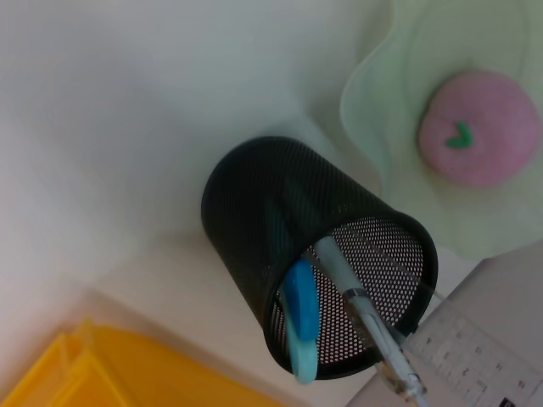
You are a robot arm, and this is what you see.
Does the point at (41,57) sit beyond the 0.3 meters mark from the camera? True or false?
False.
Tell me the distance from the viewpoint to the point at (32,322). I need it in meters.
0.274 meters from the camera.
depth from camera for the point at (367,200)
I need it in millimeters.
The point at (367,200) sits about 213 millimeters away.
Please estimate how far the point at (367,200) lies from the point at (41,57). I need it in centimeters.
Around 15.4 centimeters.
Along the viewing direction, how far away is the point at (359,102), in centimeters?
Approximately 29.6 centimeters.
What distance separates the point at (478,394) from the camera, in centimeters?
Roughly 20.3 centimeters from the viewpoint.
